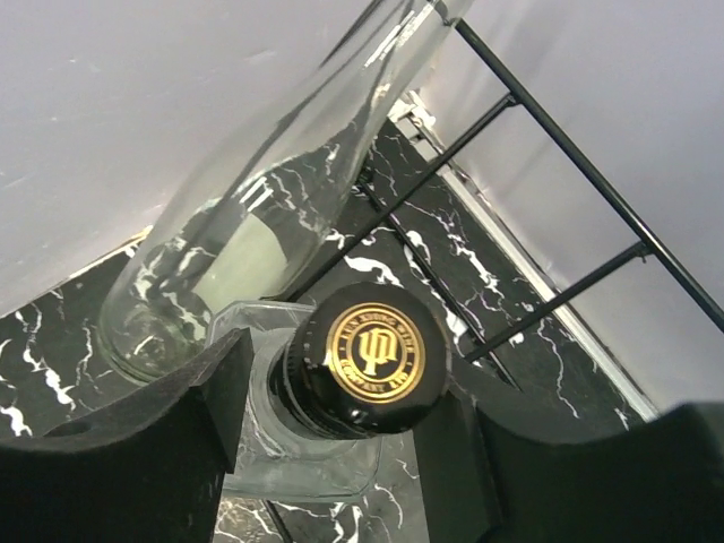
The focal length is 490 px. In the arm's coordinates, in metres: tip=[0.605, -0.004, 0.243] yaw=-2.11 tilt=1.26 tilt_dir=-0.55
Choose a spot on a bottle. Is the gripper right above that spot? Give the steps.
Bottle: pixel (294, 152)
Going straight down, the gripper lands at: (307, 416)
Gap right in the picture ~ -0.008 m
Gap up in the picture ~ 0.127 m
Picture right, in the arm's axes = (cos(yaw), sin(yaw)) = (cos(-2.11), sin(-2.11)) = (-0.513, -0.858)
Picture up, in the arm's axes = (-sin(yaw), cos(yaw)) = (0.858, -0.513)
Move = gap right * picture right + gap up * picture up = -0.008 * (-0.513, -0.858) + 0.127 * (0.858, -0.513) = (0.113, -0.058) m
Goal = tip + move = (0.605, -0.004) + (0.113, -0.058) = (0.718, -0.062) m
Distance to move = sqrt(0.113**2 + (-0.058)**2) = 0.127 m
Lined up (within 0.02 m)? 0.127 >= 0.02, so no
